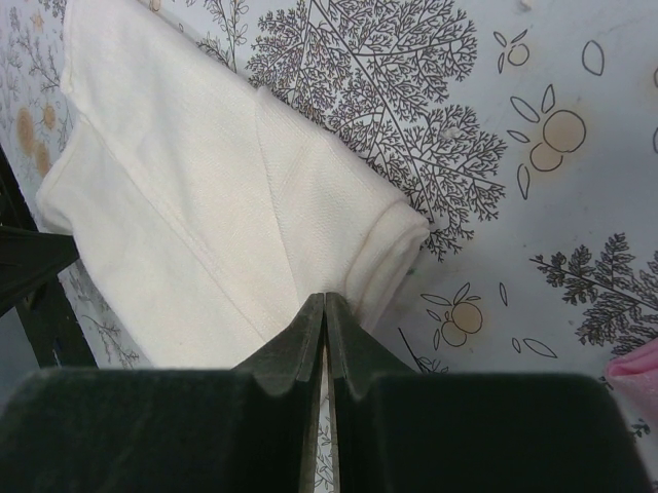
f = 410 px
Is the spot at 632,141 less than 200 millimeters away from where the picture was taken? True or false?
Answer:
True.
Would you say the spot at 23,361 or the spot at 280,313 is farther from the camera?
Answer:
spot at 23,361
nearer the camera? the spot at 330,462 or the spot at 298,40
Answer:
spot at 330,462
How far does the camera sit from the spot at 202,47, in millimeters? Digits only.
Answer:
187
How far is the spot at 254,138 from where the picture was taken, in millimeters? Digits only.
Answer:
160
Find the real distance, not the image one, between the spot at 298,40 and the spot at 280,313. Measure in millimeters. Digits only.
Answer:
107
